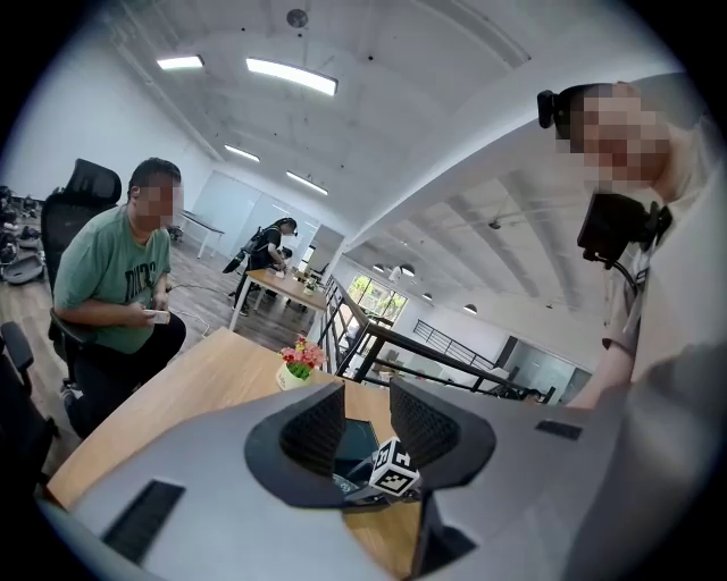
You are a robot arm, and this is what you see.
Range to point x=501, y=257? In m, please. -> 3.61
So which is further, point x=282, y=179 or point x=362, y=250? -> point x=362, y=250
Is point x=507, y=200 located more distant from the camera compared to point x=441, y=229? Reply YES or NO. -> NO
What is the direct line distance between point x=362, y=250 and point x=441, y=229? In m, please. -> 3.27
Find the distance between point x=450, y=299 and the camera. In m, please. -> 6.38
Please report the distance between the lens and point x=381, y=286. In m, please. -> 6.51
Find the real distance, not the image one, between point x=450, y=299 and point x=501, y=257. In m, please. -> 3.00
